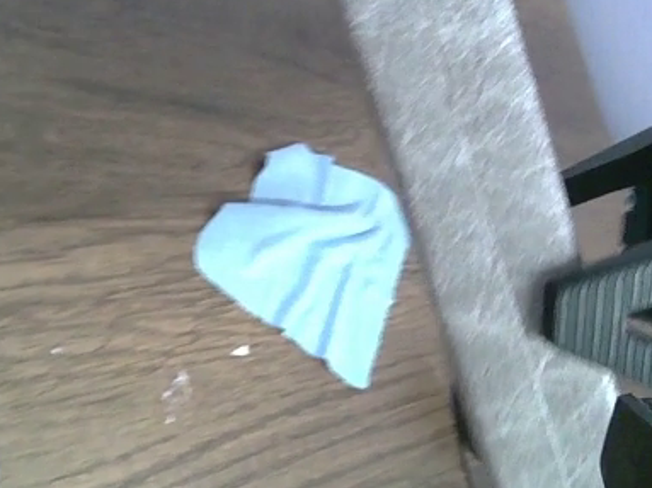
Prompt: Camera-wise, point x=252, y=106 or point x=138, y=201, which is closer? Tell me briefly.
Response: point x=138, y=201

Prompt: 0.2 m — is point x=87, y=114 closer than that to the camera? Yes or no?
Response: no

Prompt: Tell me how far it is between point x=549, y=313 and point x=252, y=106. Report lengths in m. Answer in a sentence.
Response: They're about 0.272 m apart.

Prompt: depth from camera for point x=75, y=254
Report lengths in m. Tell me briefly.
Response: Roughly 0.282 m from the viewpoint.

